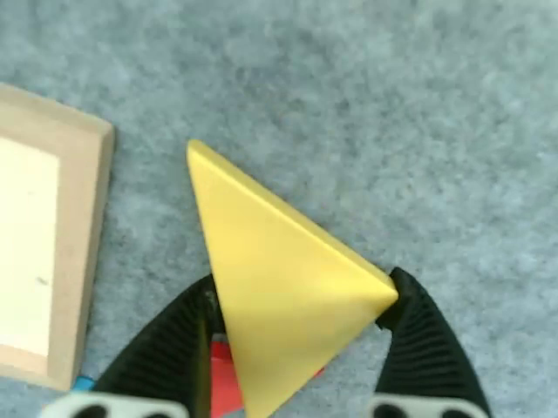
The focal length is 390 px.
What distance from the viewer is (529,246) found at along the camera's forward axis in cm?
11.4

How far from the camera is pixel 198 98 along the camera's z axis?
95mm

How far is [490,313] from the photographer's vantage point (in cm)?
13.0

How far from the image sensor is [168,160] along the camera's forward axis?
105 millimetres

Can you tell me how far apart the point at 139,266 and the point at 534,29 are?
0.405ft

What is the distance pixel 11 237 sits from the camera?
121 millimetres

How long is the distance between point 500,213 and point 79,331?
14.0cm

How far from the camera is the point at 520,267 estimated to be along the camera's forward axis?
11.8 cm

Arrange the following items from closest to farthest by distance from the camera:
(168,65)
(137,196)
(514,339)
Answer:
1. (168,65)
2. (137,196)
3. (514,339)

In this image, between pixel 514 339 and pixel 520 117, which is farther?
pixel 514 339

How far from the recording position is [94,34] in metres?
0.089

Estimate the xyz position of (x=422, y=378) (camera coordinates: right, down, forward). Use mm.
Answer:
(28, 36, 84)

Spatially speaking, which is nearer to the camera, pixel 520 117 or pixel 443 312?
pixel 520 117

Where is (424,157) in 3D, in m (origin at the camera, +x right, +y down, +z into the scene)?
(0.035, -0.013, 0.100)

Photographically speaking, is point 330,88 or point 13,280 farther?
point 13,280

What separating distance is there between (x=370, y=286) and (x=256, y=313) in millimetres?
33

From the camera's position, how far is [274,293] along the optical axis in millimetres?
108

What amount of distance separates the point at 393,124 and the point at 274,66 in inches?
1.25

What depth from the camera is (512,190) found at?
104 millimetres

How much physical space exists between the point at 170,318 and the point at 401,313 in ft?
0.193

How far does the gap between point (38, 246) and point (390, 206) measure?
0.108 metres

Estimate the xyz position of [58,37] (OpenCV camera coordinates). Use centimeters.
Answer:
(-5.2, -3.9, 8.9)

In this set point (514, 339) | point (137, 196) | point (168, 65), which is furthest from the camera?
point (514, 339)
